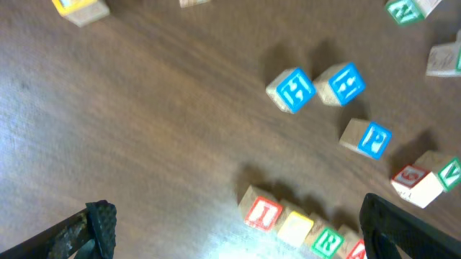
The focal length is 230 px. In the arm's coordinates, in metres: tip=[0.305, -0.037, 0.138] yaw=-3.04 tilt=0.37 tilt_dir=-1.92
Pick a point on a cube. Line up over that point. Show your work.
Cube: pixel (340, 83)
Where the gripper would land: (206, 144)
Error right in the picture ≈ 0.126 m
Error up in the picture ≈ 0.062 m
Picture right, in the arm's axes = (cos(yaw), sin(yaw)) = (cos(-3.04), sin(-3.04)) = (-0.995, -0.101)
Picture up, in the arm's axes = (-sin(yaw), cos(yaw)) = (0.101, -0.995)
Move = error right × picture right + error up × picture up = 0.126 × (-0.995, -0.101) + 0.062 × (0.101, -0.995) = (-0.119, -0.074) m
New position = tip + move = (0.305, -0.037) + (-0.119, -0.074) = (0.186, -0.111) m
Length of the move = √((-0.119)² + (-0.074)²) = 0.140 m
Already lined up (within 0.02 m)? 0.140 ≥ 0.02, so no
